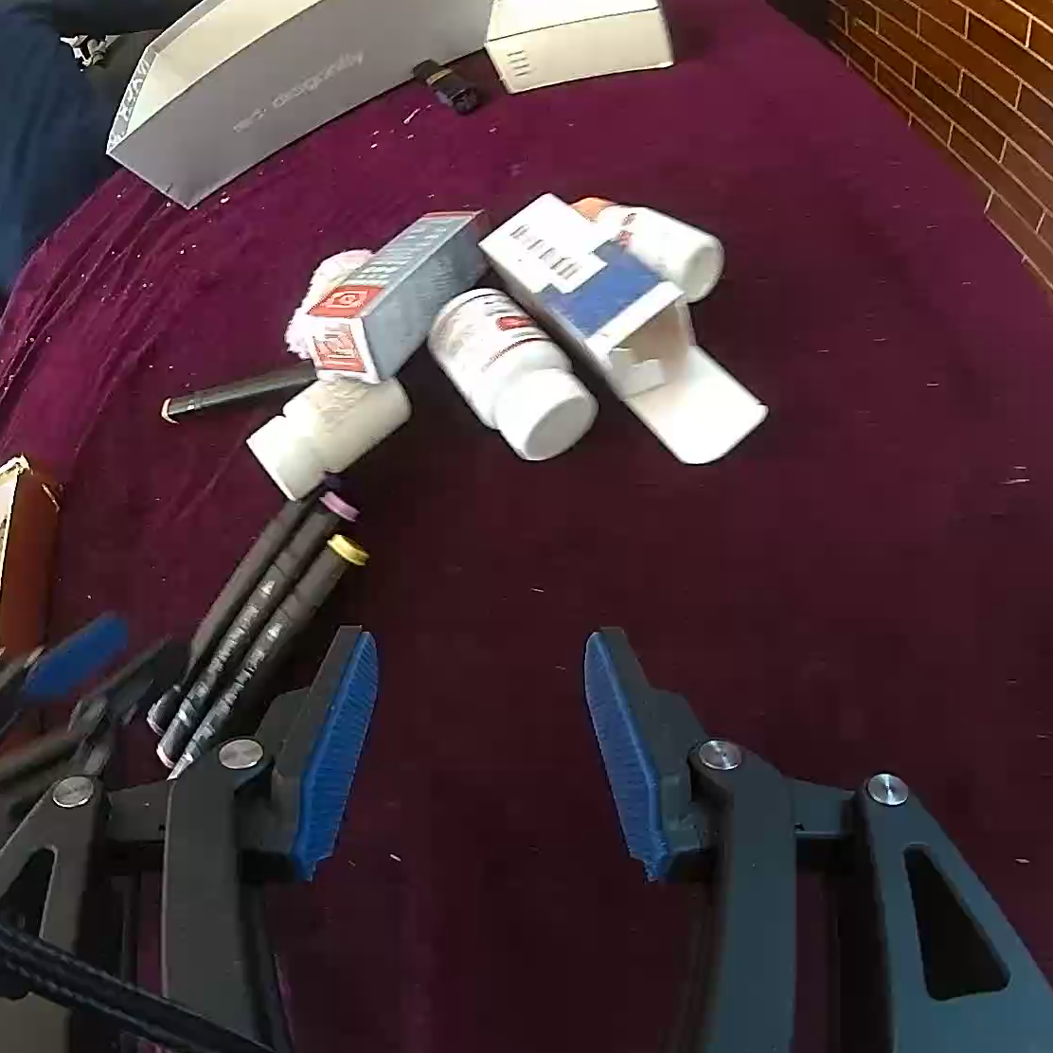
Could you estimate how far the white pill bottle at (508, 369) is from the camera? Round it.
About 19 cm from the camera.
How far should the jaws open to grab the white pill bottle at (508, 369)? Round it.
About 4 cm, judging by the image.
